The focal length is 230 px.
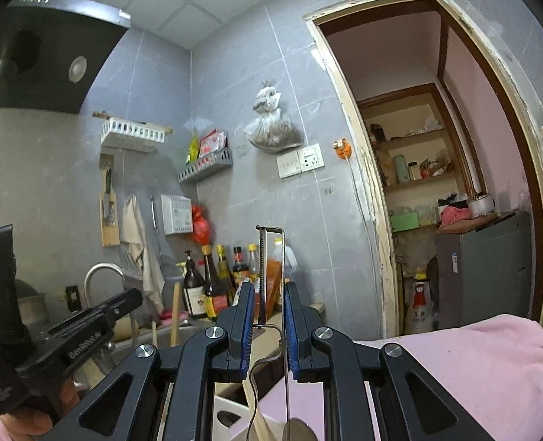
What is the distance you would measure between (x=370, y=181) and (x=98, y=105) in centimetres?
107.7

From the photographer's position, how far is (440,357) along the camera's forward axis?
0.243 metres

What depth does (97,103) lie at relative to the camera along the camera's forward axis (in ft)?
2.098

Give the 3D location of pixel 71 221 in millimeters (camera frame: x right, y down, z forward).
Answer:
(-658, -5, 538)

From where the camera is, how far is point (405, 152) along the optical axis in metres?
1.729

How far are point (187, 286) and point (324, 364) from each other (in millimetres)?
817

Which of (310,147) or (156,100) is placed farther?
(156,100)

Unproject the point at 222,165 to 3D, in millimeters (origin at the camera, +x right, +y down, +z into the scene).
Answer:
(-202, -228, 914)

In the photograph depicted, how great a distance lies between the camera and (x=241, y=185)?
36.47 inches

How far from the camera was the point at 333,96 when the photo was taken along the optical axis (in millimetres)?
723

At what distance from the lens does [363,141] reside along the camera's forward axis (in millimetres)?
682

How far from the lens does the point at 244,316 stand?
89 millimetres

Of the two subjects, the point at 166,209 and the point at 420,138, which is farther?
the point at 420,138

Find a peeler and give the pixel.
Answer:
[271,271]

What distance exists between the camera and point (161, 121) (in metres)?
0.931

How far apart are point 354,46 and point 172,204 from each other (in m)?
1.793

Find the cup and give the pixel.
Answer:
(230,417)

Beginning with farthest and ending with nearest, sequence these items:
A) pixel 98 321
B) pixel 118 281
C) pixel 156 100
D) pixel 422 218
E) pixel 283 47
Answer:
pixel 422 218, pixel 156 100, pixel 283 47, pixel 118 281, pixel 98 321

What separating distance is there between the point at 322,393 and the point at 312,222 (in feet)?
1.861
